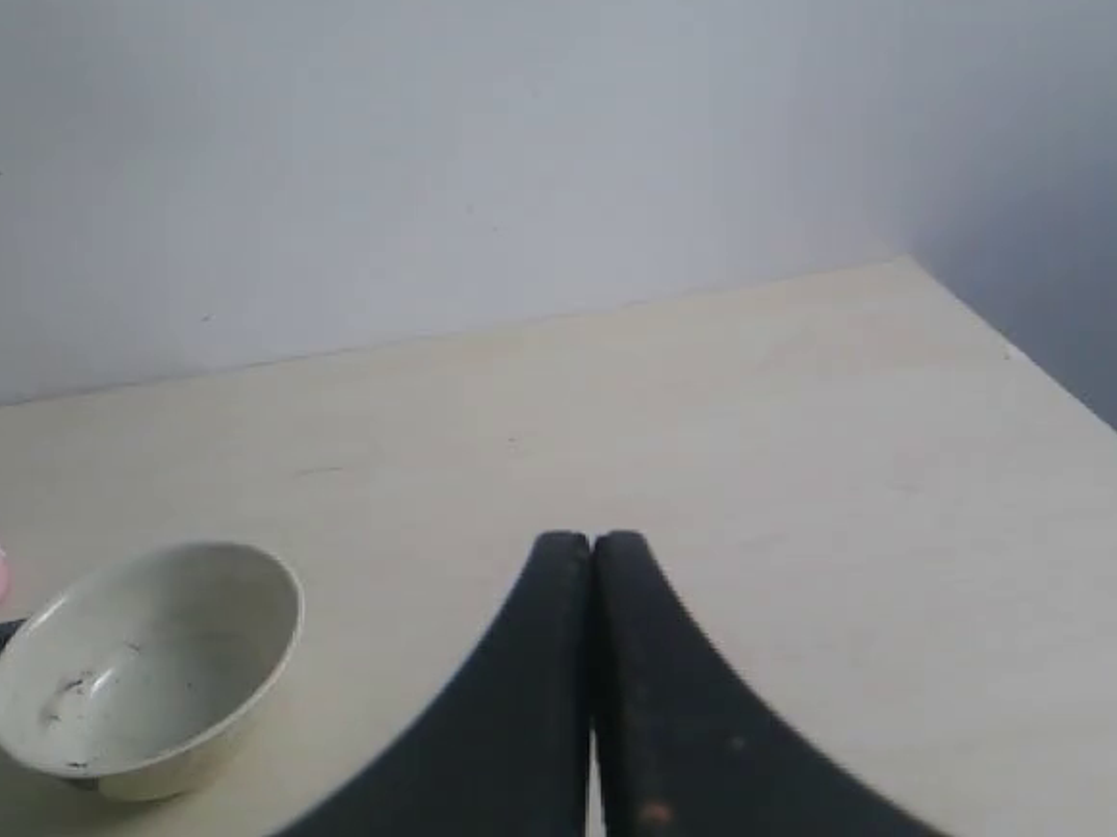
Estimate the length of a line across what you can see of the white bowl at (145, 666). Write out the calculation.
Real span ≈ 12.1 cm
Opposite edges: (55, 776), (232, 541)
Span in the image = √((232 - 55)² + (776 - 541)²) = 294 px
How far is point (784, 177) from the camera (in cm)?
68.3
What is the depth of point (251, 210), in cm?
62.1
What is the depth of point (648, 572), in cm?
10.3
